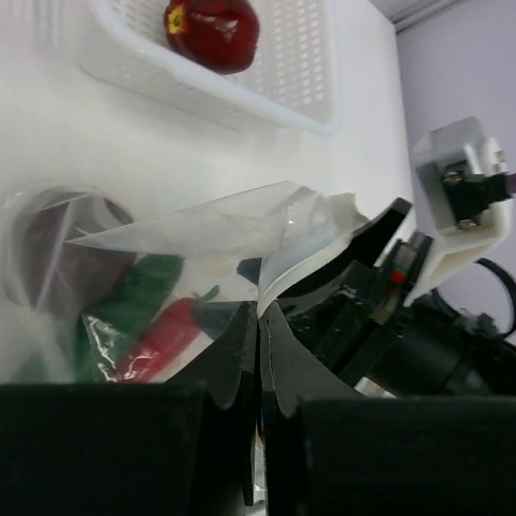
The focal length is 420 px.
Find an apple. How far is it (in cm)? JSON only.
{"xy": [215, 32], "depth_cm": 36.2}
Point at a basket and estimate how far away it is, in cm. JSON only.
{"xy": [289, 86], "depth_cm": 45.0}
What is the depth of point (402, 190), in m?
0.741
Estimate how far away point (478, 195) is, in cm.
15.9
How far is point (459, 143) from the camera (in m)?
0.163
